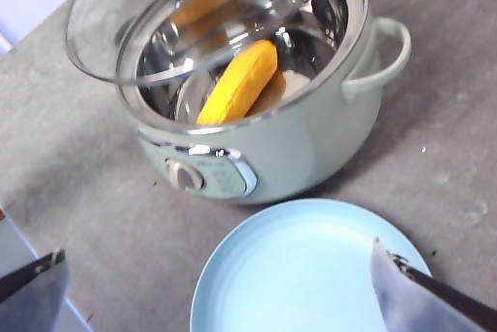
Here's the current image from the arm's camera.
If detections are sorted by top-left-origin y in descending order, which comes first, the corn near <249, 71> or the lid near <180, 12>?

the corn

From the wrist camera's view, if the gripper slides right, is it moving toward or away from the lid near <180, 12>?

away from

